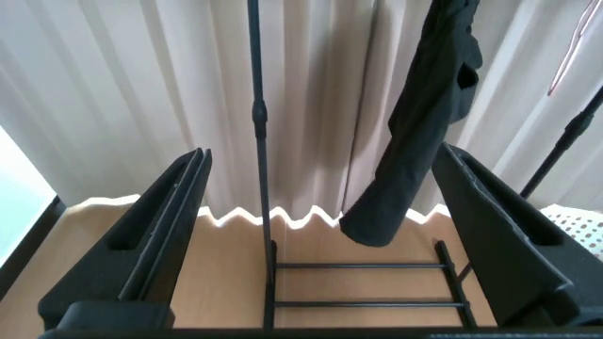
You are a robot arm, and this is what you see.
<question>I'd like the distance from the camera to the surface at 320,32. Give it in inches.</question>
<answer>Its depth is about 36.4 inches.</answer>
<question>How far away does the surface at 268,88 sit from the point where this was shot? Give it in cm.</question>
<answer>The camera is 105.7 centimeters from the surface at 268,88.</answer>
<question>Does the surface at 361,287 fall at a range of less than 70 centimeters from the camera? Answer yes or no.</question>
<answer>no</answer>
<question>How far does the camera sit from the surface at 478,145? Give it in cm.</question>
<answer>It's 115.9 centimeters away.</answer>
